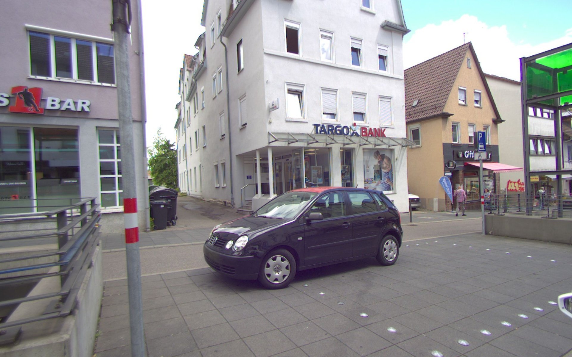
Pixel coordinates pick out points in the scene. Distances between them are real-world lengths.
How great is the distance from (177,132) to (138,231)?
113 ft

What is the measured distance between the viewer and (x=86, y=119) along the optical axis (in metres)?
9.88

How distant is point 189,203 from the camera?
19114 millimetres

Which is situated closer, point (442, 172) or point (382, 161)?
point (382, 161)

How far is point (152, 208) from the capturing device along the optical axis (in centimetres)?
1100

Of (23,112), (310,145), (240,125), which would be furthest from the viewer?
(240,125)

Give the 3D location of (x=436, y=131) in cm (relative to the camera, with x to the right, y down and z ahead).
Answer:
(1014, -323, 1998)

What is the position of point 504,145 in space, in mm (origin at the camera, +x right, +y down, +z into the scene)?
(19698, -3077, 26747)

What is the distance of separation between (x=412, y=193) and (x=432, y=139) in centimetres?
382

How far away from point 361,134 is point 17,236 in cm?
1462

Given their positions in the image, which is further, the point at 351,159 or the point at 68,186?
the point at 351,159

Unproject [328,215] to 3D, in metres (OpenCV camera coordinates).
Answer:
(0.77, 0.64, 5.63)

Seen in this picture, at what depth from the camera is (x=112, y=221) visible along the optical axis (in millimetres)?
10122

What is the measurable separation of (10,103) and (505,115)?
3331 centimetres

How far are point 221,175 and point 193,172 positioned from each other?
1112cm

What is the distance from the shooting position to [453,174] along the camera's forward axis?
20940 mm

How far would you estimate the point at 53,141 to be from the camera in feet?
39.3

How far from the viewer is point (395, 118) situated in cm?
1746

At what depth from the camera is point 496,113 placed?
27125mm

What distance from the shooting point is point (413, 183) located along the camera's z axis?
21.8 meters

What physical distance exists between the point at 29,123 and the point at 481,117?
2671 centimetres

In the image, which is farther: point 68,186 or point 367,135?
point 367,135

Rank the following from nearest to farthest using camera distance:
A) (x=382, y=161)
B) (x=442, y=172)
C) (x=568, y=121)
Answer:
(x=382, y=161)
(x=442, y=172)
(x=568, y=121)
